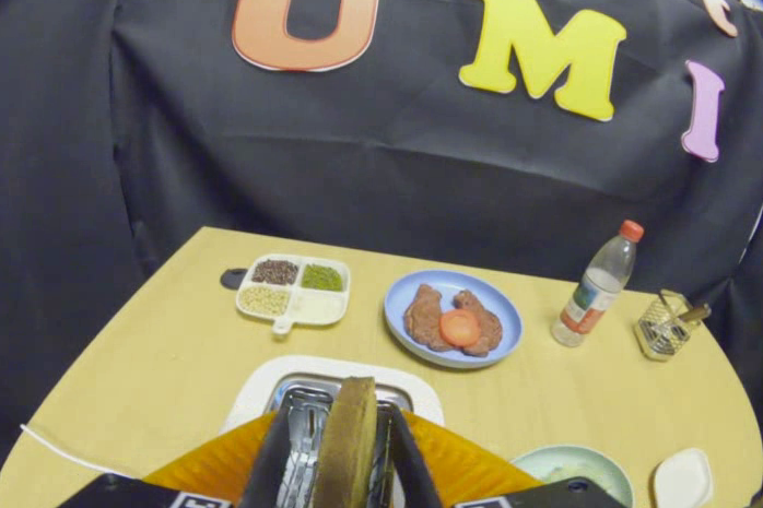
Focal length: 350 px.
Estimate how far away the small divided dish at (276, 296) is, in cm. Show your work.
Actual span ≈ 15.8 cm
Edges: (238, 289), (348, 303)
Span in pixels = sqrt((348 - 238)^2 + (303 - 289)^2) = 111 px
Distance from the camera = focal length * actual span / span in pixels = 350 * 15.8 / 111 = 49.8 cm
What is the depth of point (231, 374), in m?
0.37
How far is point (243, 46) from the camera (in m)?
0.52
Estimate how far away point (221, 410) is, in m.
0.32
